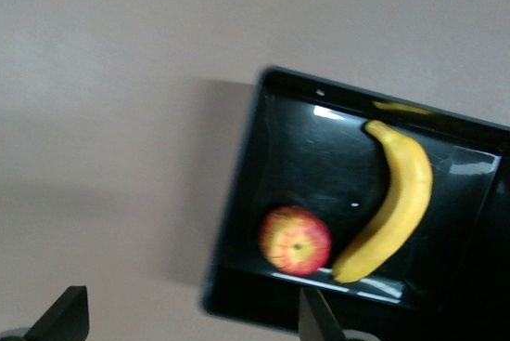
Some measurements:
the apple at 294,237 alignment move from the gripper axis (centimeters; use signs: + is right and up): 9.0, -2.3
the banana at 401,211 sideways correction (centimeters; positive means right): 21.4
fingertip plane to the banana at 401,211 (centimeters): 22.9
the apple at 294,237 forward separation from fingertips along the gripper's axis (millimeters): 203
